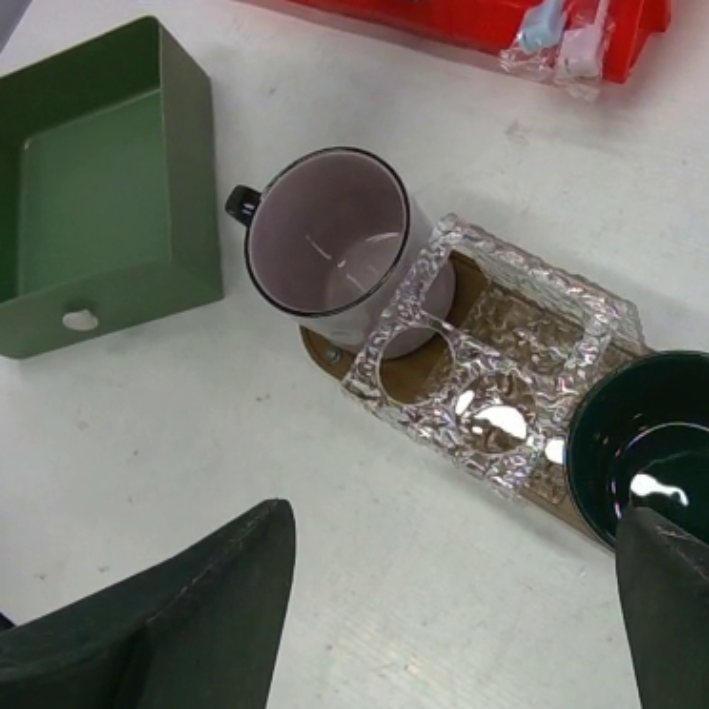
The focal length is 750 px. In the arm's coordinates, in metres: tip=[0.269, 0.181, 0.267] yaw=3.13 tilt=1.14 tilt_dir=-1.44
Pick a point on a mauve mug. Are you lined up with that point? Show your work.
Mauve mug: at (338, 233)
Going straight down, the gripper lands at: (611, 584)
Gap right in the picture ≈ -0.137 m
Gap up in the picture ≈ 0.195 m
Picture right, in the arm's axes = (cos(yaw), sin(yaw)) = (cos(3.13), sin(3.13)) = (-1.000, 0.012)
Picture up, in the arm's axes = (-sin(yaw), cos(yaw)) = (-0.012, -1.000)
Move = gap right * picture right + gap up * picture up = -0.137 * (-1.000, 0.012) + 0.195 * (-0.012, -1.000) = (0.135, -0.197) m
Goal = tip + move = (0.269, 0.181) + (0.135, -0.197) = (0.404, -0.016) m
Distance to move = sqrt(0.135^2 + (-0.197)^2) = 0.239 m
Lined up (within 0.02 m)? 0.239 >= 0.02, so no
